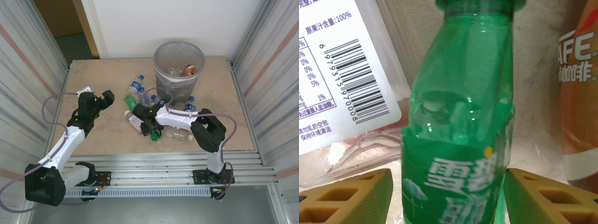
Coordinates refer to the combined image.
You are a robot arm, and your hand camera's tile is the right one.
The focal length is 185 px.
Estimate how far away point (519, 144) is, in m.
0.116
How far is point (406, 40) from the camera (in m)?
0.099
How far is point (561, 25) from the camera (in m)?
0.098
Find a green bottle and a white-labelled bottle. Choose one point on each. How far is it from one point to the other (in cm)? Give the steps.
Green bottle: pixel (458, 140), depth ~ 5.8 cm
White-labelled bottle: pixel (341, 70), depth ~ 6.3 cm
Offset across the image ~ 4.6 cm
Depth offset = 6.3 - 5.8 = 0.5 cm
Straight-line distance = sqrt(offset across the image**2 + depth offset**2) = sqrt(4.6**2 + 0.5**2) = 4.6 cm
